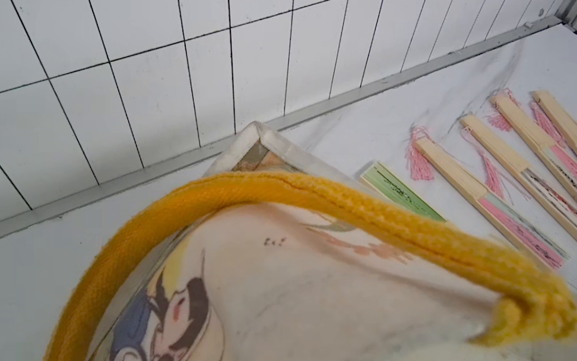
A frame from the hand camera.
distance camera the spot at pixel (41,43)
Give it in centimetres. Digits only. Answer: 34.1
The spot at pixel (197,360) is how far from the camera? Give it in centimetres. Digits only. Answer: 9.8
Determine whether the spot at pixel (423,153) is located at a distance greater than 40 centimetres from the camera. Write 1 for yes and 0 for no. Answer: 1
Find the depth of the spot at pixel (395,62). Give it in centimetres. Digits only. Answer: 63.5
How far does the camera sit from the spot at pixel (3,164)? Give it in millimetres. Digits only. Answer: 392
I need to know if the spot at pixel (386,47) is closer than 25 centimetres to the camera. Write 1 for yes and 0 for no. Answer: 0
